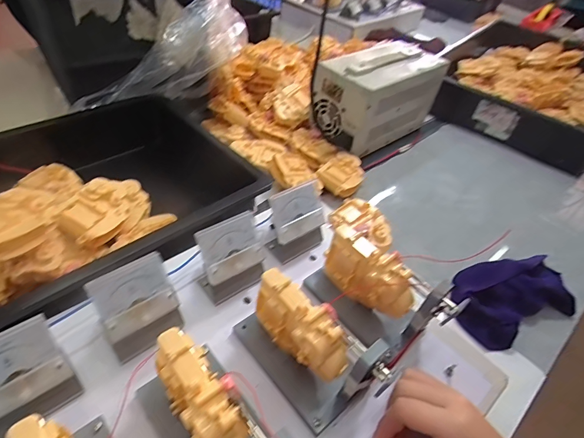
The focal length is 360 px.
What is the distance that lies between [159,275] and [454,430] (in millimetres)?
264

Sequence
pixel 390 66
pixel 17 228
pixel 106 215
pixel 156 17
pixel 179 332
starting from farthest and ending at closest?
pixel 390 66
pixel 156 17
pixel 106 215
pixel 17 228
pixel 179 332

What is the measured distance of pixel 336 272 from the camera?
0.389 m

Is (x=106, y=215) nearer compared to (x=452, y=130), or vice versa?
(x=106, y=215)

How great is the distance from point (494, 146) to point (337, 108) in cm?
41.1

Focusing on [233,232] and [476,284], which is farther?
[476,284]

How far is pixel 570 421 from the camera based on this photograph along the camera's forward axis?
4.743 feet

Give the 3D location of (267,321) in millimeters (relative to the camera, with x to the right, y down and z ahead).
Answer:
(-23, 95, 335)

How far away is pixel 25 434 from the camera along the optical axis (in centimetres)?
21.1

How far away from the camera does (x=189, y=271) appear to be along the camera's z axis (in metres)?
0.397

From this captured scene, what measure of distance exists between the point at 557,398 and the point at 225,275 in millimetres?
1673

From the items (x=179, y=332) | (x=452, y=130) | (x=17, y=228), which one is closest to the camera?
(x=179, y=332)

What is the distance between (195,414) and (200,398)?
0.035ft

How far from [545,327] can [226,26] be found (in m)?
0.680

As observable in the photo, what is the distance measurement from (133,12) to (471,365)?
2.166 feet

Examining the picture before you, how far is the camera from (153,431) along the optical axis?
290 millimetres

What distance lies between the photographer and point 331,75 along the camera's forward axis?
0.644 meters

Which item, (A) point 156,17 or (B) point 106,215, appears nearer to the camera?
(B) point 106,215

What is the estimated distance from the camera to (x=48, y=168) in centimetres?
53.2

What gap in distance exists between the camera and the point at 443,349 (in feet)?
1.242

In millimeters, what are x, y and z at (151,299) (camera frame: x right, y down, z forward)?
(-127, 73, 320)

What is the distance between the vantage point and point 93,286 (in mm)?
290

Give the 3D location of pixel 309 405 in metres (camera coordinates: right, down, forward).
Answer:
(0.015, 0.163, 0.318)
